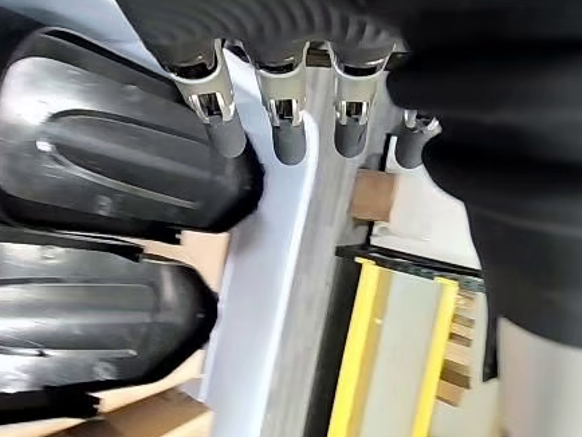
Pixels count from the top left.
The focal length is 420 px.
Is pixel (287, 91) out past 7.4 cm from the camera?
yep

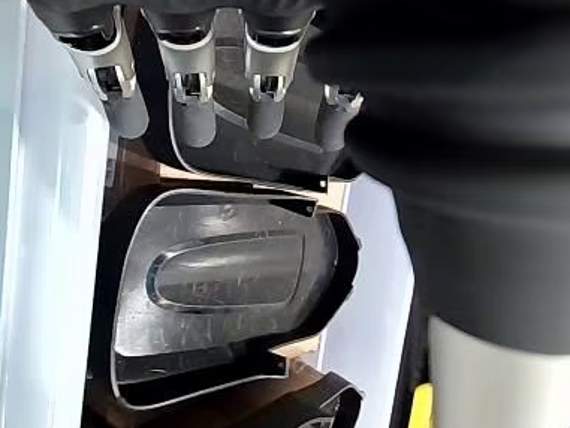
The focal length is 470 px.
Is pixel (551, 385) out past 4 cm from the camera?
yep

